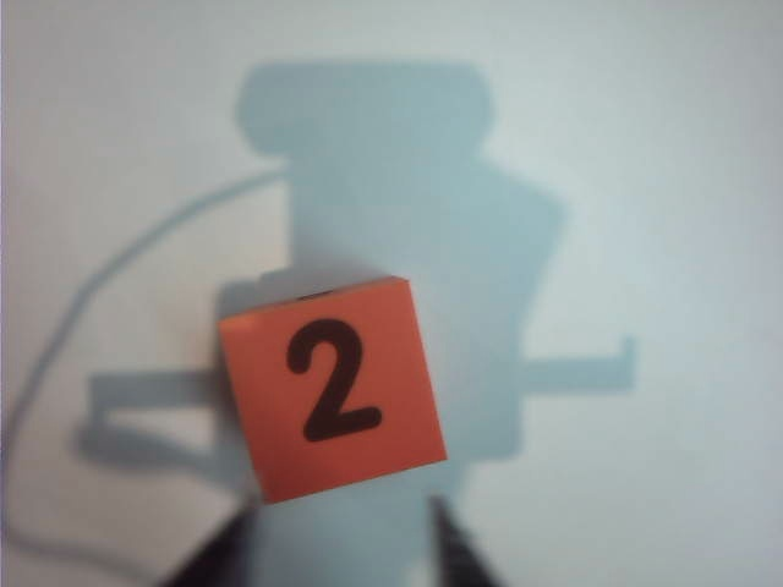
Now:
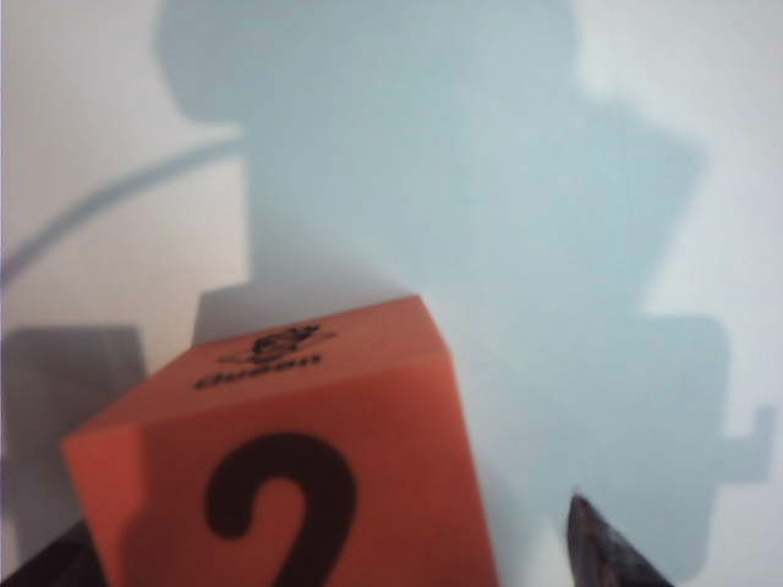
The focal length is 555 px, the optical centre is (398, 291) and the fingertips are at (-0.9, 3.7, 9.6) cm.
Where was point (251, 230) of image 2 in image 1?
[292, 233]
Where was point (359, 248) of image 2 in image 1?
[358, 247]
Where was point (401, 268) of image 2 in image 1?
[384, 259]
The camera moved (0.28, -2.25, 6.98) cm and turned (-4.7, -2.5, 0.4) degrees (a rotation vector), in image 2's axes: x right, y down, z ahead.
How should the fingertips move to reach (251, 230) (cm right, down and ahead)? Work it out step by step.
Same point in image 1: (292, 233)
Lens distortion: small
Without the rotation = (292, 233) rotated by (4.7, 2.5, -0.4) degrees = (315, 188)
Shift in x = 315 - 251 = 64 px
Pixels from centre = 315 - 398 = -83 px
Depth = (focal length * move right - pixels from centre * move ahead) / shift = (555 * 0.28 - (-83) * 6.98) / 64 = (155.4 - (-579.34)) / 64 = 734.74 / 64 = 11.5 cm
Right of the camera = (x - centre x) * depth / focal length = (251 - 398) * 11.5 / 555 = -3.0 cm
Down from the camera = (y - centre y) * depth / focal length = (230 - 291) * 11.5 / 555 = -1.3 cm
From the fingertips = (right, down, depth) - fingertips = (-3.0, -1.3, 11.5) - (-0.9, 3.7, 9.6) = (-2.1, -5.0, 1.9) cm
Between the fingers? no
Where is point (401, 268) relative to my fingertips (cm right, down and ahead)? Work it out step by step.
Same point in image 1: (384, 259)
Lens distortion: small
Without the rotation = (384, 259) rotated by (4.7, 2.5, -0.4) degrees = (408, 213)
Shift in y = 213 - 268 = -55 px
Pixels from centre = 213 - 291 = -78 px
Depth = (focal length * move down - pixels from centre * move ahead) / shift = (555 * (-2.25) - (-78) * 6.98) / (-55) = (-1248.75 - (-544.44)) / (-55) = -704.31 / (-55) = 12.8 cm
Right of the camera = (x - centre x) * depth / focal length = (401 - 398) * 12.8 / 555 = 0.1 cm
Down from the camera = (y - centre y) * depth / focal length = (268 - 291) * 12.8 / 555 = -0.5 cm
From the fingertips = (right, down, depth) - fingertips = (0.1, -0.5, 12.8) - (-0.9, 3.7, 9.6) = (1.0, -4.2, 3.2) cm
Between the fingers? no
